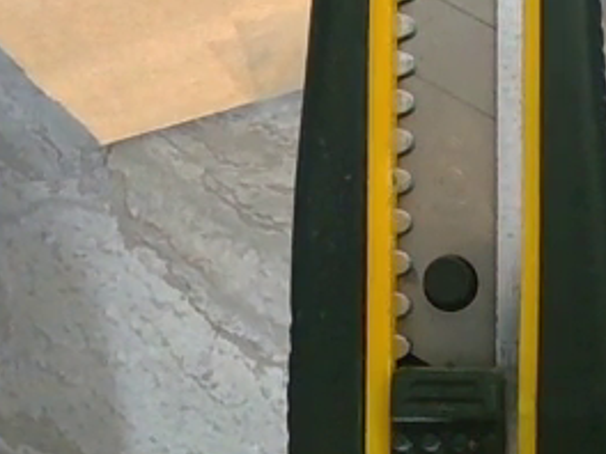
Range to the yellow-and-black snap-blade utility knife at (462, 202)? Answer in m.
0.086
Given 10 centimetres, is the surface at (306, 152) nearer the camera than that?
Yes
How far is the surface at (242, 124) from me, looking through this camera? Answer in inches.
10.4
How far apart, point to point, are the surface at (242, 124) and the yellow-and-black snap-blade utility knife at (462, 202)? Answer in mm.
182
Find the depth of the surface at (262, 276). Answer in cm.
25.2
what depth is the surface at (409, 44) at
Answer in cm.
9.0
